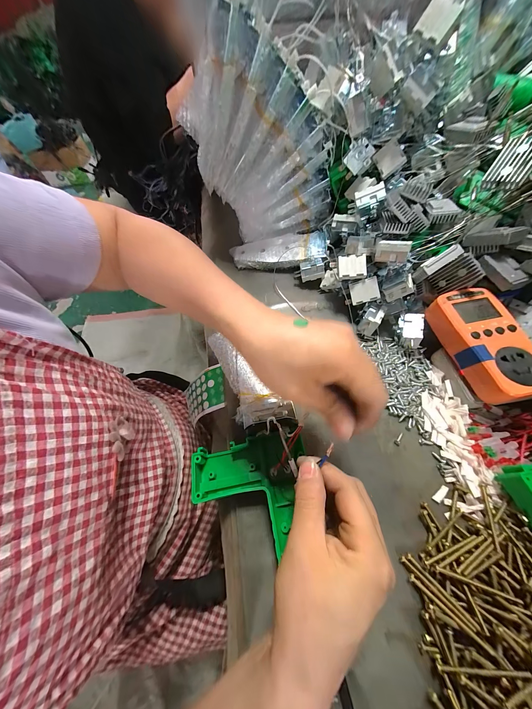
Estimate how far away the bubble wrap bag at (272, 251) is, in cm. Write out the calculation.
Edges: (234, 263), (327, 243)
True span ≈ 16.0 cm
Apparent span = sqrt((327 - 234)^2 + (263 - 243)^2) = 95 px
Focal length ≈ 230 px
Distance from the camera = focal length * true span / apparent span = 230 * 16.0 / 95 = 38.7 cm
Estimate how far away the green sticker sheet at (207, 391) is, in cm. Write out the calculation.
Edges: (219, 365), (194, 425)
True span ≈ 9.2 cm
Apparent span = sqrt((219 - 194)^2 + (425 - 365)^2) = 65 px
Distance from the camera = focal length * true span / apparent span = 230 * 9.2 / 65 = 32.6 cm
